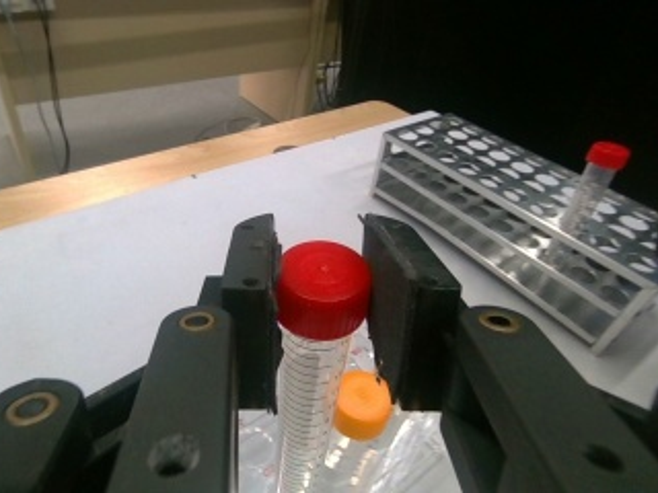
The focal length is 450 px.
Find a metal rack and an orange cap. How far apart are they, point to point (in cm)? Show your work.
Metal rack: at (473, 185), depth ≈ 36.7 cm
Orange cap: at (362, 413), depth ≈ 14.4 cm
Gap in the image plane ≈ 17.2 cm
Depth gap = 36.7 - 14.4 = 22.3 cm
Total distance = sqrt(gap in the image plane^2 + depth gap^2) = sqrt(17.2^2 + 22.3^2) = 28.2 cm
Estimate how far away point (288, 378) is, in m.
0.11
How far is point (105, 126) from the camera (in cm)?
205.9
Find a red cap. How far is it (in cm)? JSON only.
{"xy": [323, 284], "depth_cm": 9.5}
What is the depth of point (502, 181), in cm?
36.9
